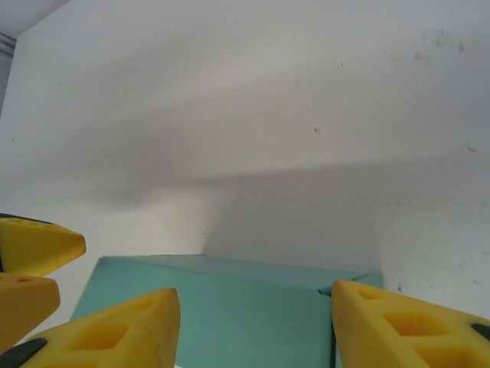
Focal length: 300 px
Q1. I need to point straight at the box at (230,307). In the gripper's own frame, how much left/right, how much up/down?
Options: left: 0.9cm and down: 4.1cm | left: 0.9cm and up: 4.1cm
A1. left: 0.9cm and down: 4.1cm

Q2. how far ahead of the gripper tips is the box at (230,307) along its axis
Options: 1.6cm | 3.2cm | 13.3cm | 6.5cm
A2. 3.2cm

